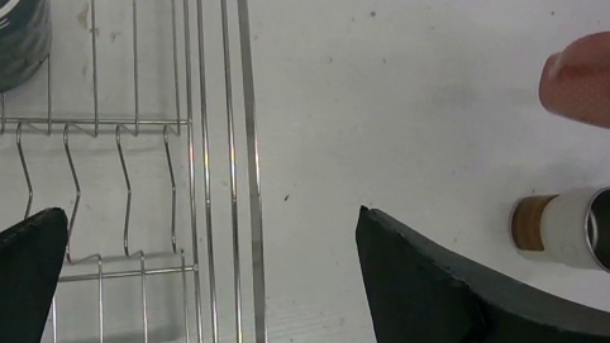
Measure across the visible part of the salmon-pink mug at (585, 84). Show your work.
Physical size ≈ 6.5 cm
Opposite edges: (585, 37), (585, 122)
Apparent size = 122 - 37 = 85 px
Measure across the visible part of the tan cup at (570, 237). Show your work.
Physical size ≈ 6.7 cm
Opposite edges: (570, 191), (570, 265)
Apparent size = 265 - 191 = 74 px
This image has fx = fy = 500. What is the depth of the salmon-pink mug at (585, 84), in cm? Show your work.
Distance from the camera = focal length × physical size / apparent size = 500 × 6.5 / 85 = 38.2 cm
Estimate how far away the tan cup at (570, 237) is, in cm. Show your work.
Distance from the camera = focal length × physical size / apparent size = 500 × 6.7 / 74 = 45.3 cm
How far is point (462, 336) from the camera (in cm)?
8.5
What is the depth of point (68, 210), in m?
0.36
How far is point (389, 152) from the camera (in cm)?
46.1
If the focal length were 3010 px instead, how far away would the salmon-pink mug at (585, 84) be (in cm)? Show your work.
Distance from the camera = focal length × physical size / apparent size = 3010 × 6.5 / 85 = 230.2 cm
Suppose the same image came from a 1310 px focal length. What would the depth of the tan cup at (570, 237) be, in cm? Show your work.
Distance from the camera = focal length × physical size / apparent size = 1310 × 6.7 / 74 = 118.6 cm
